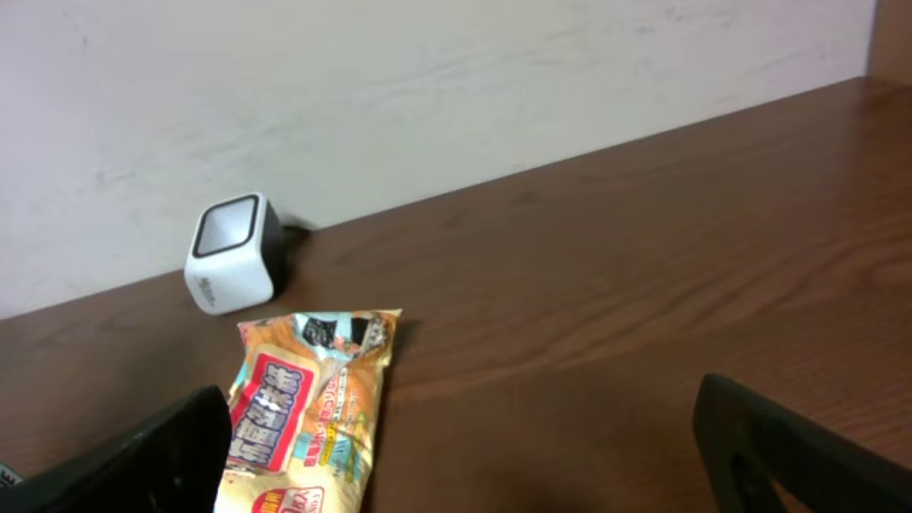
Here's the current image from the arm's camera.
With respect to the gripper tips, the lateral displacement of the packet at pixel x=305, y=389 is 0.099 metres to the left.
The along-axis distance from the fingertips to the packet at pixel x=305, y=389 works out to 0.172 metres.
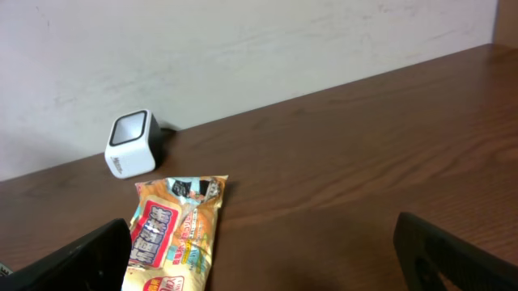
With respect to the gripper tips, the lateral displacement of the packet at pixel x=175, y=217 is 0.098 metres to the left.
The along-axis distance from the fingertips to the packet at pixel x=175, y=217 works out to 0.176 metres.
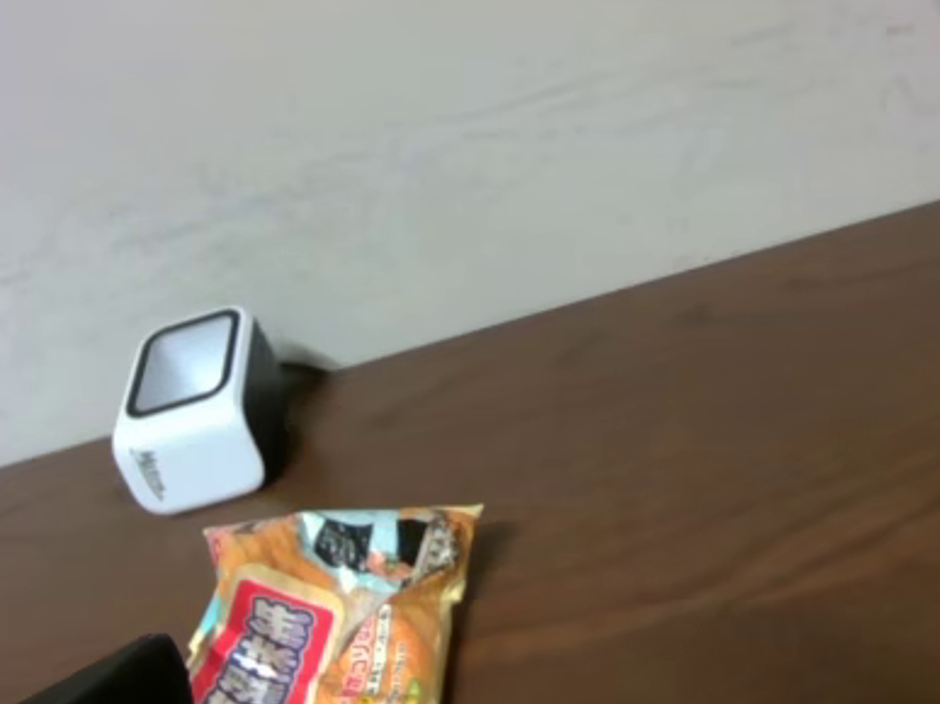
With respect to the gripper tips, the lateral displacement of the packet at pixel x=324, y=629 is 0.098 metres to the left.
The along-axis distance from the fingertips to the packet at pixel x=324, y=629 works out to 0.177 metres.
